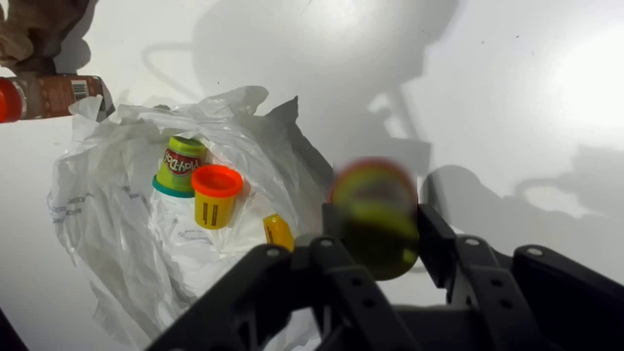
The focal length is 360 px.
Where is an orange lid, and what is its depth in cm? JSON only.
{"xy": [215, 179], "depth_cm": 36.9}
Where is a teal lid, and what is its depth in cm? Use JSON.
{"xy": [174, 193], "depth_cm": 36.8}
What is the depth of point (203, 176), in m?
0.367
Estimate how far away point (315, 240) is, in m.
0.129
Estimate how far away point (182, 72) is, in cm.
37.9
